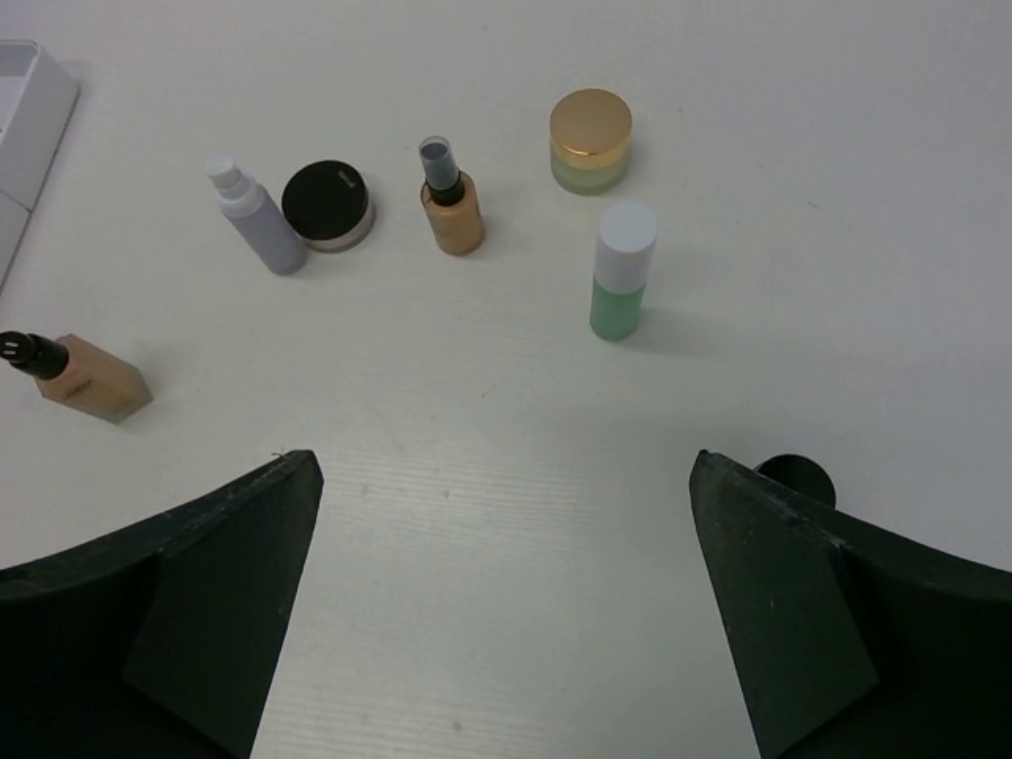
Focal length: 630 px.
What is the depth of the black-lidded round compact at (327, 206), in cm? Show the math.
Actual size ≈ 6.6 cm
Edge pixels: (308, 167), (348, 247)
Size in the image = √((348 − 308)² + (247 − 167)²) = 89 px
Distance = focal length × actual size ÷ size in the image = 630 × 6.6 ÷ 89 = 46.7 cm
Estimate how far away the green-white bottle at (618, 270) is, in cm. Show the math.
Actual size ≈ 2.7 cm
Edge pixels: (595, 268), (647, 274)
Size in the image = √((647 − 595)² + (274 − 268)²) = 52 px
Distance = focal length × actual size ÷ size in the image = 630 × 2.7 ÷ 52 = 32.7 cm
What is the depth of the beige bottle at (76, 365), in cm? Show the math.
Actual size ≈ 4.0 cm
Edge pixels: (58, 402), (88, 343)
Size in the image = √((88 − 58)² + (402 − 343)²) = 66 px
Distance = focal length × actual size ÷ size in the image = 630 × 4.0 ÷ 66 = 38.2 cm
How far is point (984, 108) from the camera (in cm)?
44.5
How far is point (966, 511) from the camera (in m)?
0.360
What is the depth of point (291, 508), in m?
0.131
